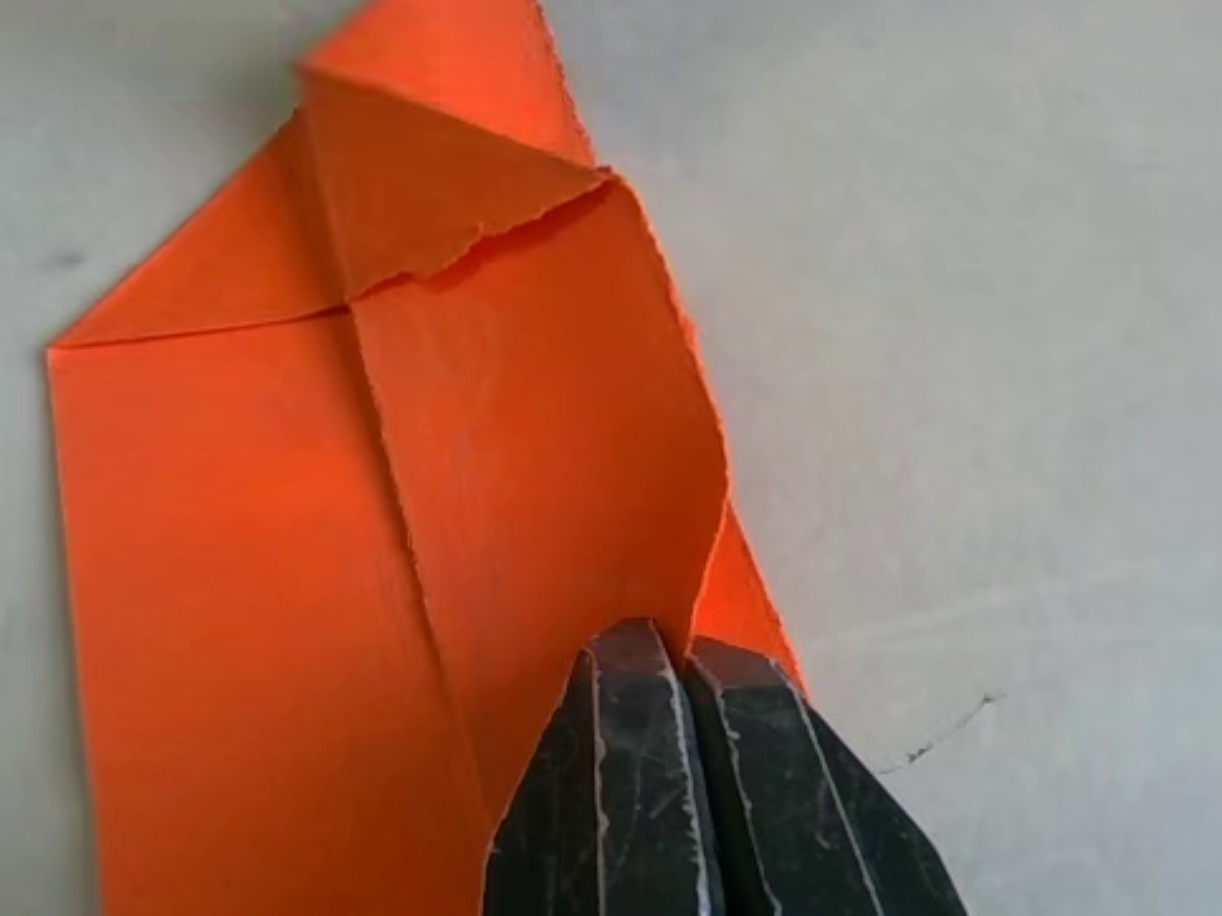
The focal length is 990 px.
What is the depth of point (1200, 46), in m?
0.159
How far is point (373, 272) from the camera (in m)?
0.127
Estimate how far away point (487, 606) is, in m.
0.110
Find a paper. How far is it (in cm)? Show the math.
Location: (390, 444)
Opposite edges: (69, 570), (700, 376)
Apparent size = √((700 − 69)² + (570 − 376)²) = 660 px
Physical size ≈ 7.4 cm
Distance = focal length × physical size / apparent size = 990 × 7.4 / 660 = 11.1 cm
